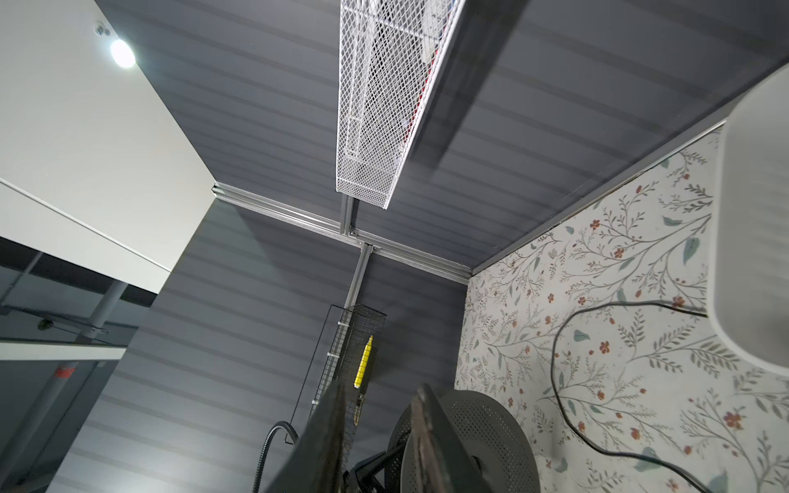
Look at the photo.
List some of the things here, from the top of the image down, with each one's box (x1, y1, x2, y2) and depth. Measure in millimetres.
1. black wire basket: [291, 304, 386, 468], 854 mm
2. black round mesh speaker: [400, 390, 540, 493], 353 mm

